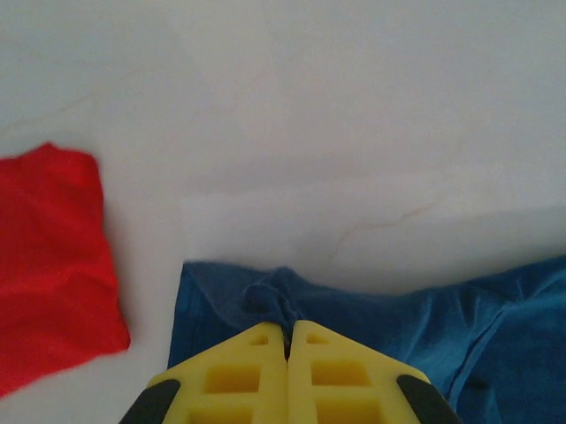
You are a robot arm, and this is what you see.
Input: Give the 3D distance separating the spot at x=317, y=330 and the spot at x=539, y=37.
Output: They're about 30.6 centimeters apart.
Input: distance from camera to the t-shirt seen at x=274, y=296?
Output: 12.0 centimeters or so.
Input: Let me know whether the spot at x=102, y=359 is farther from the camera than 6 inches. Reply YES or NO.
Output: YES
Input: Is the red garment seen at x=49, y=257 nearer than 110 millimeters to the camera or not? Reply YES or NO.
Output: NO
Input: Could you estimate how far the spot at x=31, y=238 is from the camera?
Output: 24.8 centimeters.
